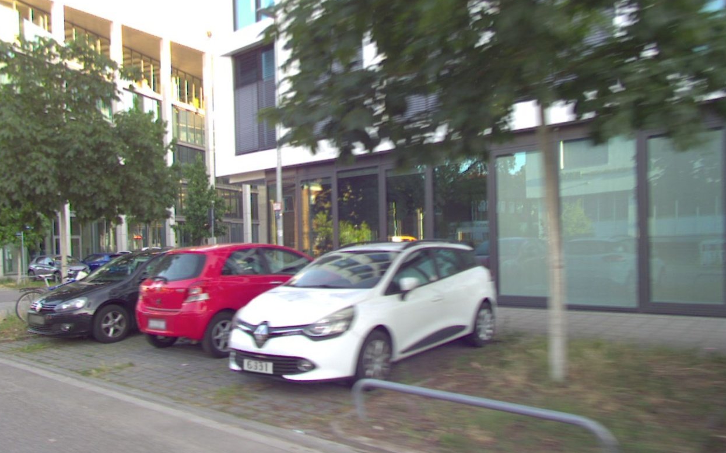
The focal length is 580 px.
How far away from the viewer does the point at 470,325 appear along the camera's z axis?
24.8 ft

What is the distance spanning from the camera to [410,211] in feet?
69.9

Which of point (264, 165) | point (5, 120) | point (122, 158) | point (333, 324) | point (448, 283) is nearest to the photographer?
point (333, 324)

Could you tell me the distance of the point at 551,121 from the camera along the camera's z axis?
5.46 meters

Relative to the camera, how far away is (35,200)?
40.4 feet

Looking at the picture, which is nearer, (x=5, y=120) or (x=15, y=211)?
(x=5, y=120)

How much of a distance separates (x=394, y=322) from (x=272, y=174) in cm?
1033

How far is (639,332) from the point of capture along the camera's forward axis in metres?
8.42

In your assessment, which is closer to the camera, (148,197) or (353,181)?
(148,197)

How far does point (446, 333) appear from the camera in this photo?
7.07 m

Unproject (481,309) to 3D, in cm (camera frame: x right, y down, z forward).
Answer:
(156, 107, 781)

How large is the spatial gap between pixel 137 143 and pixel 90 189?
1.30 m

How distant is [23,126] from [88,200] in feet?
6.20

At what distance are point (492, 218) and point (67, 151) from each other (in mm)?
8459

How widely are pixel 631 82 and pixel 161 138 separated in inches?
422

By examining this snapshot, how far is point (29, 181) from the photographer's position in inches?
393

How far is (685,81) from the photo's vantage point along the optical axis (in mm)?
4536

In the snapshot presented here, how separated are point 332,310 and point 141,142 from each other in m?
7.71

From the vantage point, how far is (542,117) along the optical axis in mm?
5457

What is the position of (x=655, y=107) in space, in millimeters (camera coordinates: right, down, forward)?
(2251, -896, 4759)

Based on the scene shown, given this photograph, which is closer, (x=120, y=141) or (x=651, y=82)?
(x=651, y=82)

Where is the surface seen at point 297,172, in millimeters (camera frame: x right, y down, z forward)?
(-1732, -1388, 15229)

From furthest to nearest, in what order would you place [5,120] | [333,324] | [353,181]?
[353,181], [5,120], [333,324]
